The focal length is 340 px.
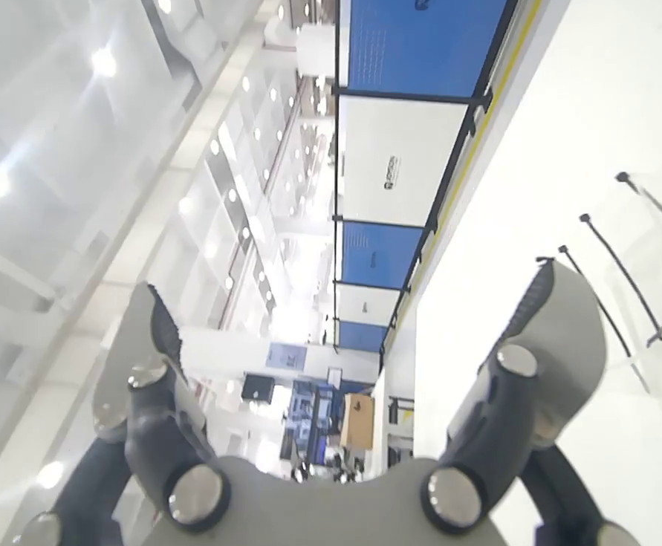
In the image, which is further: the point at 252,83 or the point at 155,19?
the point at 252,83

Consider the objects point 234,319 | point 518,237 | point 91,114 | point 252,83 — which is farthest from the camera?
point 234,319

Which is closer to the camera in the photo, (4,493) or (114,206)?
(4,493)

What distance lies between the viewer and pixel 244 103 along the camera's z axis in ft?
14.299

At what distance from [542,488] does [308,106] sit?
16.804 feet

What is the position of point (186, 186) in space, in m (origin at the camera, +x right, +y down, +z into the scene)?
(-1.502, -0.916, 3.552)

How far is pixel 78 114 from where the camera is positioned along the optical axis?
288.1cm

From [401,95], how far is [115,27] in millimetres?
2771

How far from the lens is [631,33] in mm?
232

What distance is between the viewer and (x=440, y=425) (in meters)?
0.632

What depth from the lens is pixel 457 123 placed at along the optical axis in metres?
2.062

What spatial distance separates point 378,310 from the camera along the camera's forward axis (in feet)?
13.367

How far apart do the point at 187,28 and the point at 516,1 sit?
3.608m

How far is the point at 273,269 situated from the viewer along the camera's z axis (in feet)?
16.892

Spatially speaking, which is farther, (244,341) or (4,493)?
(244,341)

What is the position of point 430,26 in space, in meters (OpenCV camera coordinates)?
(0.504, -1.240, 1.572)

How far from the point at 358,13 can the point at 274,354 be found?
3.734m

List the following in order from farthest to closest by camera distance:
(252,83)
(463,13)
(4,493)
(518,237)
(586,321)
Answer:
(252,83) → (4,493) → (463,13) → (518,237) → (586,321)

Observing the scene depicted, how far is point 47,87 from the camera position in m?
2.631

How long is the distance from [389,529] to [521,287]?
38.4 cm

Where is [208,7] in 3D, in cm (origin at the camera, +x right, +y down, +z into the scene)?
(-141.9, -313.5, 388.2)

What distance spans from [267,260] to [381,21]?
3854mm

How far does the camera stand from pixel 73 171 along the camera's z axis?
2.944m
